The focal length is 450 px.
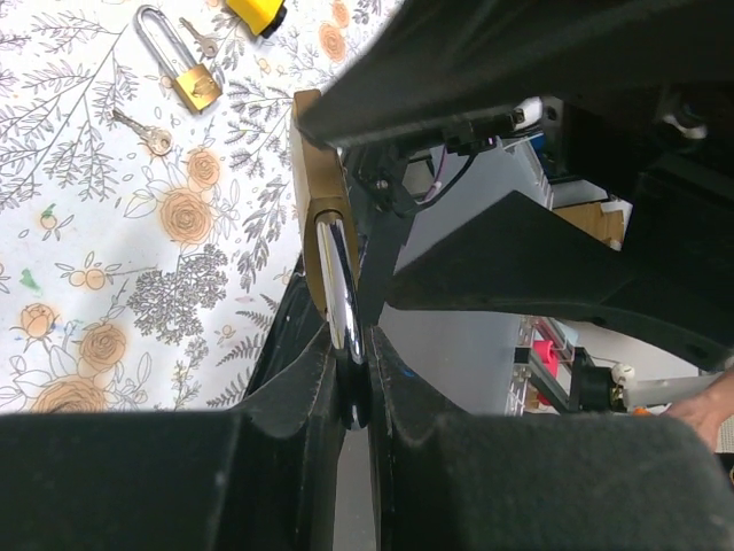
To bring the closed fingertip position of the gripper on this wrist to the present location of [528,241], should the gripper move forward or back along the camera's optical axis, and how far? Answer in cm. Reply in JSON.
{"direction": "forward", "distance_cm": 3.0}

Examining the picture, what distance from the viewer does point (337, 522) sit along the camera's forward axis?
0.43 m

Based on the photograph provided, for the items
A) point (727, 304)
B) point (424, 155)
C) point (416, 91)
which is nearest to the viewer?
point (416, 91)

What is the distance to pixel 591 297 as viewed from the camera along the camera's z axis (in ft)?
0.52

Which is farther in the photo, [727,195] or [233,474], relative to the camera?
[727,195]

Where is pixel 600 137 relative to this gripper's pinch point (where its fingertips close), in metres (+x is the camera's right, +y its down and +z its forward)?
(0.083, -0.066, 0.000)

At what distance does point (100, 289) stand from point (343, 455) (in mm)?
275

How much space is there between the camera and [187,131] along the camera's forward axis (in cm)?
33.3

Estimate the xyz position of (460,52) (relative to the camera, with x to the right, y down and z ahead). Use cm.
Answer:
(2.3, -5.2, 10.2)

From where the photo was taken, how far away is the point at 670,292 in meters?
0.15

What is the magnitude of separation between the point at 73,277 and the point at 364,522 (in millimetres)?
364

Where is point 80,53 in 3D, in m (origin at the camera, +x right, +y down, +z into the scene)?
(-0.174, -0.142, 0.280)

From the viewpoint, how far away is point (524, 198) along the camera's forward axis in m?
0.19

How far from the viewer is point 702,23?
0.256 ft

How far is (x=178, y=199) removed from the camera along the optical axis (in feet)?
1.07

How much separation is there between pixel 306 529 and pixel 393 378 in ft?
0.12

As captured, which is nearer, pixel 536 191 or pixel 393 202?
pixel 393 202

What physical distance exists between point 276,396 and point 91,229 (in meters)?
0.25

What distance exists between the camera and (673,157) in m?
0.13

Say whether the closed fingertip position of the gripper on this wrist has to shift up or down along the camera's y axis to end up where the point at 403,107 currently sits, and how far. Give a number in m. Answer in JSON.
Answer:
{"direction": "up", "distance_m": 0.058}

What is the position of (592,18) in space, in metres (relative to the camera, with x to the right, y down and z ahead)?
(0.045, -0.050, 0.085)

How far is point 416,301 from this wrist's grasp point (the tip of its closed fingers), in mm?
38

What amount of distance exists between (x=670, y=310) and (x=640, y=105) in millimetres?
70

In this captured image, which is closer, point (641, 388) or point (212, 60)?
point (212, 60)

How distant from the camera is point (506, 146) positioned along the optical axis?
0.81m

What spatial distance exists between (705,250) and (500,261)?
0.07 metres

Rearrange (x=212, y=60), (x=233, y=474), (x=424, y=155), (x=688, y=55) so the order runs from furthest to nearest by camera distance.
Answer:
(x=424, y=155) > (x=212, y=60) > (x=688, y=55) > (x=233, y=474)
